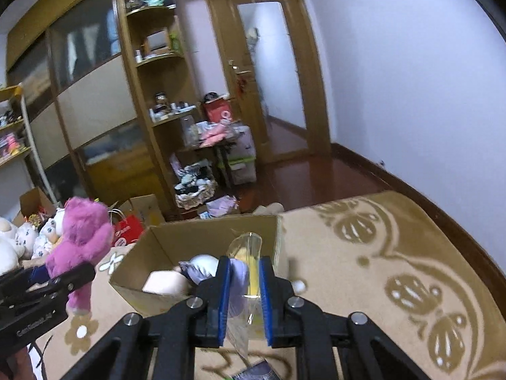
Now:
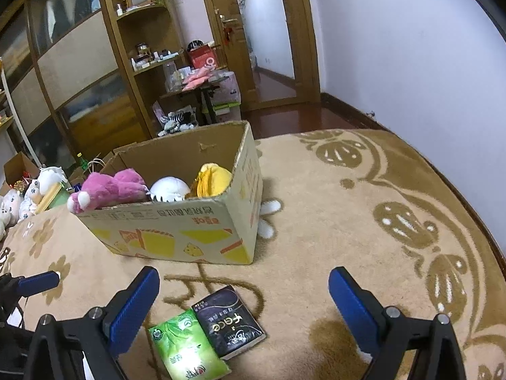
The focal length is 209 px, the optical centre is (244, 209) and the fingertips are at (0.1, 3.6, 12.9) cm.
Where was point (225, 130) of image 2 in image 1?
[257, 221]
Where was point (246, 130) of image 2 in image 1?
[278, 223]
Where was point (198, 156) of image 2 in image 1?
[229, 237]
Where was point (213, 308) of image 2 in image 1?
[250, 378]
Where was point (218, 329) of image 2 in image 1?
out of view
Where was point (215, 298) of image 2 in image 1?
[252, 370]
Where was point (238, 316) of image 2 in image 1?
out of view
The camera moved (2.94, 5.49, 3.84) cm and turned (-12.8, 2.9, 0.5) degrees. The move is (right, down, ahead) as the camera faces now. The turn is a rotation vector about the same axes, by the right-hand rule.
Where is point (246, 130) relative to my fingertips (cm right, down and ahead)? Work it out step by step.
Match in image 1: (278, 223)
Lens distortion: too large to triangulate
Estimated depth ≈ 23.5 cm
Right of the camera ≈ 0.2 cm
Down from the camera ≈ -9.3 cm
Offset = (right, down, depth) - fingertips = (0.2, -9.3, 23.5) - (0.1, 3.6, 12.9) = (0.1, -12.9, 10.6) cm
Would the fingertips close on that exact spot? no
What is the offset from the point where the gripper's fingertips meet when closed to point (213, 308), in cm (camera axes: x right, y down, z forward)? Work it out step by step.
Match in image 1: (250, 378)
Lens distortion: too large to triangulate
Estimated depth ≈ 18.4 cm
Right of the camera ≈ -3.0 cm
Down from the camera ≈ 9.6 cm
Offset = (right, down, depth) - fingertips = (-3.0, 9.6, 18.4) - (0.1, 3.6, 12.9) = (-3.1, 6.0, 5.5) cm
Would the fingertips close on that exact spot? no
